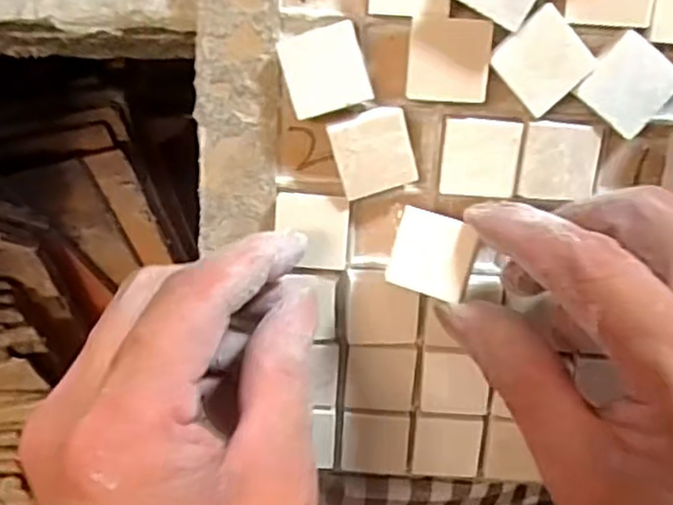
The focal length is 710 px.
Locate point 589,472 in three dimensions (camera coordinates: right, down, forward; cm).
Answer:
(6.7, 5.8, 18.7)

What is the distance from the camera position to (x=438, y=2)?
0.219 m

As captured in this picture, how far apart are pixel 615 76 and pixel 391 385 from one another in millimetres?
132

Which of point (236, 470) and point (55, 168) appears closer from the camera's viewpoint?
point (236, 470)

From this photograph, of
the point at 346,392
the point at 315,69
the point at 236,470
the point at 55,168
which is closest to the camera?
the point at 236,470

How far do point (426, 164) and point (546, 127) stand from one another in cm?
4.2

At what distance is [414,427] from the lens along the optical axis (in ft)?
0.885

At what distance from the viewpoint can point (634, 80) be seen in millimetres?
224

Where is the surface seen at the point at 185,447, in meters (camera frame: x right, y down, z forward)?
(-0.036, 0.047, 0.170)

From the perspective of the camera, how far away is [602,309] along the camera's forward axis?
176 mm

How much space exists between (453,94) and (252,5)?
71 millimetres

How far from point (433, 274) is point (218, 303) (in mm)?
72

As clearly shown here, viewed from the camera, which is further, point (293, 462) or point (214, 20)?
point (214, 20)

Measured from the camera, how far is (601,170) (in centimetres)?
24.5

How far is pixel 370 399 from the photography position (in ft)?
0.873

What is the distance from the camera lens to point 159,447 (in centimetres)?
16.5

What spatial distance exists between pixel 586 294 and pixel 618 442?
0.039 metres

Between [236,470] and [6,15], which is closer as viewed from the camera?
[236,470]

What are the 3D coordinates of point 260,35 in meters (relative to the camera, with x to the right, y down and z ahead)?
(-0.025, -0.071, 0.231)

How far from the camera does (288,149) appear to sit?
246mm

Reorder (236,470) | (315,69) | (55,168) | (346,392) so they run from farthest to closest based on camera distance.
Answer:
(55,168), (346,392), (315,69), (236,470)

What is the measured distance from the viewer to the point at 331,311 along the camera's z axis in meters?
0.255

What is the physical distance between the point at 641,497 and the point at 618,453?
1.1cm
